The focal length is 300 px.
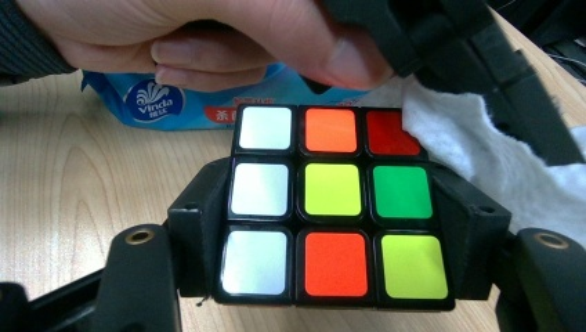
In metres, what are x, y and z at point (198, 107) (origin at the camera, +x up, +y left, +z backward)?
(0.037, 0.059, -0.189)

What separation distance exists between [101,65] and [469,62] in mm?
121

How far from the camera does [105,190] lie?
0.177 meters

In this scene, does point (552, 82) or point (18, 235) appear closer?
point (18, 235)

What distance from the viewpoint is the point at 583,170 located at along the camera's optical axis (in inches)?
3.24

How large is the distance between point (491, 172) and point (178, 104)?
0.169 m

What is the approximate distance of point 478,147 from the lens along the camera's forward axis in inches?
3.64

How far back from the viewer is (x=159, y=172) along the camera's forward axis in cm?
18.9

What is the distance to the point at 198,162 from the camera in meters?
0.197

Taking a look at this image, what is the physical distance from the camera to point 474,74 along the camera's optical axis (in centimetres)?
7.2

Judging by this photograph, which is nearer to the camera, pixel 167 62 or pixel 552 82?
pixel 167 62

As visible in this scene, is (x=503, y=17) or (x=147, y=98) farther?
(x=503, y=17)

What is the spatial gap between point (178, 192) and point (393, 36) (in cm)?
15.6

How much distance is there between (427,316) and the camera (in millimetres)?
171

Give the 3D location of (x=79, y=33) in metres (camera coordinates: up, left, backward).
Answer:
(0.042, 0.067, -0.094)

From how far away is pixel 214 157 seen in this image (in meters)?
0.201

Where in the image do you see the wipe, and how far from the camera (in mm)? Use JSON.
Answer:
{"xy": [485, 154], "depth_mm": 92}

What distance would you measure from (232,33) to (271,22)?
0.036 metres
